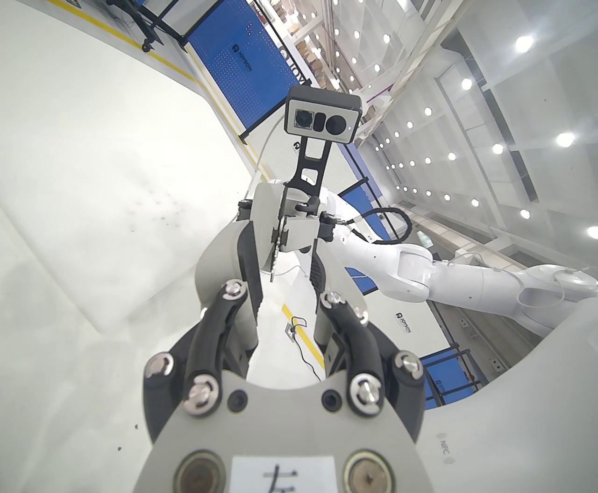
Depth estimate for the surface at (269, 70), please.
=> Approx. 277.2 centimeters.
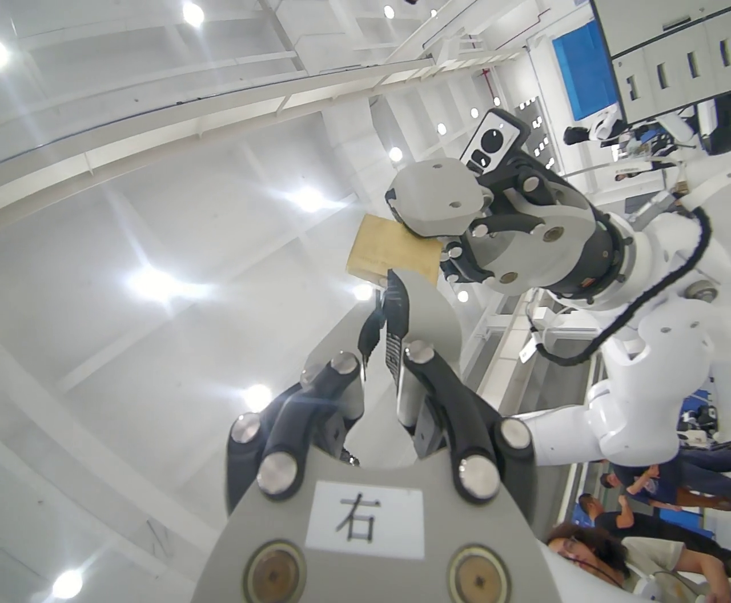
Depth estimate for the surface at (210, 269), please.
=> Approx. 276.9 centimeters.
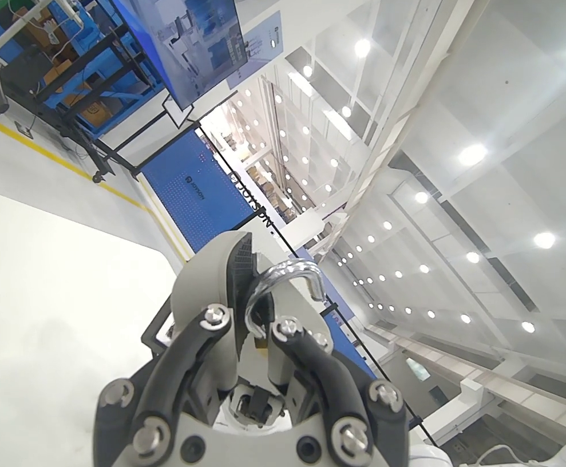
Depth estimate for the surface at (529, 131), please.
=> Approx. 439.4 centimeters.
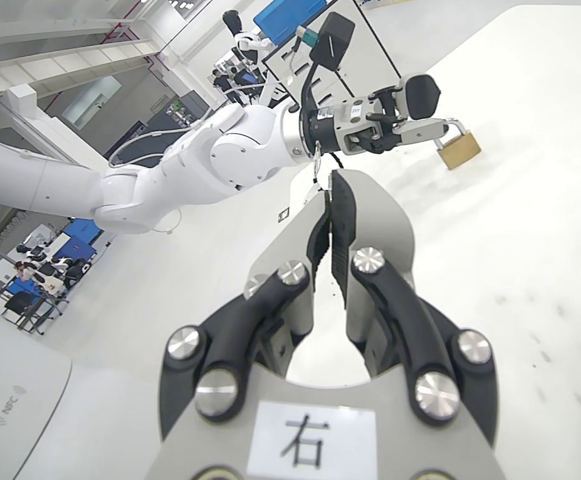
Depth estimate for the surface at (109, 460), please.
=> Approx. 34.7 centimeters.
